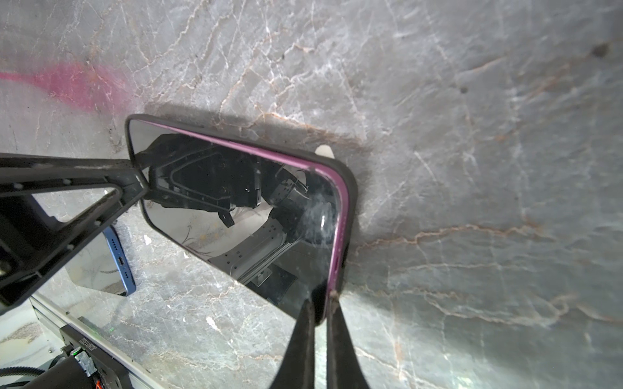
Spatially speaking, is the purple phone seen at x=254, y=204 on the right-hand side of the gripper?
[A] Yes
[B] No
[B]
To get the blue-edged phone seen at x=98, y=269 over to the purple phone seen at x=254, y=204, would it have to go right or left in the image?
[A] left
[B] right
[B]
in the photo, does the purple phone seen at x=254, y=204 have to go down or up to get to the blue-edged phone seen at x=98, y=269?
[A] down
[B] up
[A]
Would a robot that picked up the blue-edged phone seen at x=98, y=269 and carried it to the purple phone seen at x=254, y=204 need to move it farther from the camera or closer to the camera?
[A] closer
[B] farther
[A]
